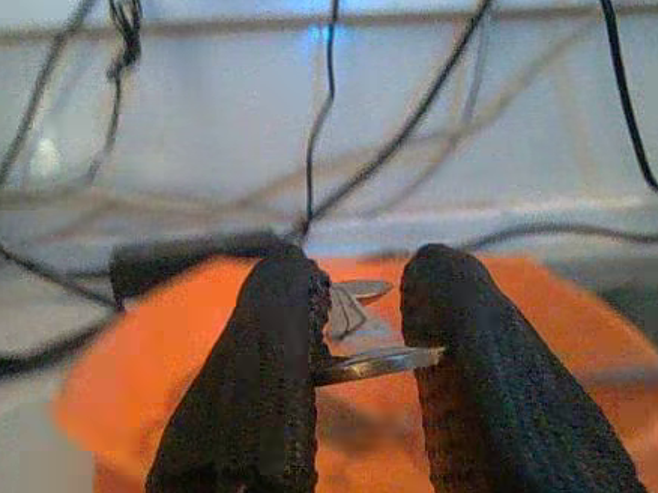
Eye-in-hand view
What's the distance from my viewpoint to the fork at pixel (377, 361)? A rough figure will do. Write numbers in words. Eight centimetres
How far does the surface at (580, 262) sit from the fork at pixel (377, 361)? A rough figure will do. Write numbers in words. Forty-six centimetres
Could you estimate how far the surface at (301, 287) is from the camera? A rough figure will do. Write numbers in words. Nine centimetres
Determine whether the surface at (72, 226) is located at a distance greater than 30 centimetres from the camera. Yes
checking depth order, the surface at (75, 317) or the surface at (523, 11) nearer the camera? The surface at (75, 317)
